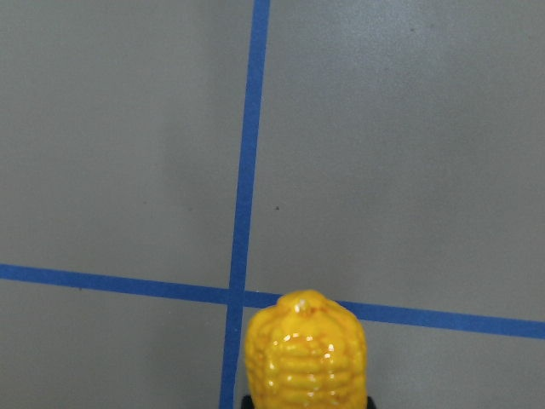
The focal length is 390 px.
Query: how far away is the spot at pixel (60, 305) from the camera in this shot
(in inches) Digits only.
Result: 10
Query: Depth of the spot at pixel (243, 165) from the viewer? (in inches) Digits only.
Result: 9
Query: What's the z-distance of the spot at pixel (533, 244) from the camera? (in inches) Digits only.
Result: 9
Query: Distance, the spot at pixel (60, 305) to the spot at pixel (243, 165)? (in inches) Digits only.
Result: 6
